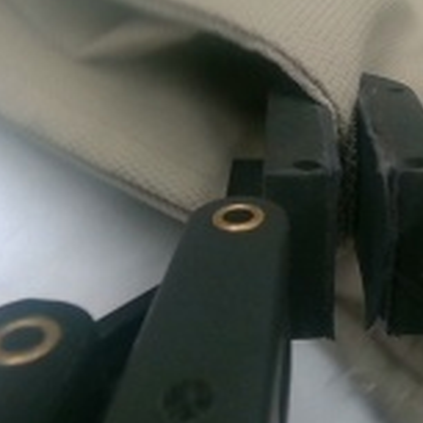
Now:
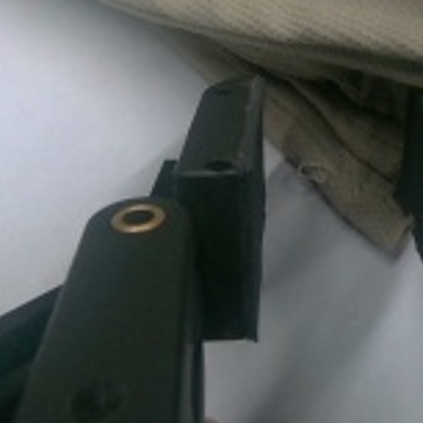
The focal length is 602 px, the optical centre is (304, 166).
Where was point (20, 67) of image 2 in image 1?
[62, 275]
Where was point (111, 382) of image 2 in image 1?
on the gripper
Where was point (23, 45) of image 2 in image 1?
[64, 250]
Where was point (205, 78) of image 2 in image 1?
hidden
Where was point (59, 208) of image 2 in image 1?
out of view
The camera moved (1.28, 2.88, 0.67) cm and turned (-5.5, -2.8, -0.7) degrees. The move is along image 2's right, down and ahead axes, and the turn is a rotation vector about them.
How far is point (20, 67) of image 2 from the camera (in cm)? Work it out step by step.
In image 1: (62, 275)
Lens distortion: small
With the camera's turn undone = (62, 275) rotated by (5.5, 2.8, 0.7) degrees = (97, 212)
Shift in y = 212 - 67 = 145 px
Pixels from centre = 212 - 166 = 46 px
Depth = (focal length * move down - pixels from centre * move ahead) / shift = (602 * 2.88 - 46 * 0.67) / 145 = (1733.76 - 30.82) / 145 = 1702.94 / 145 = 11.7 cm
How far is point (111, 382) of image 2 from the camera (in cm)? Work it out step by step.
In image 1: it moves with the camera, so can't triangulate
Depth ~ 4.9 cm
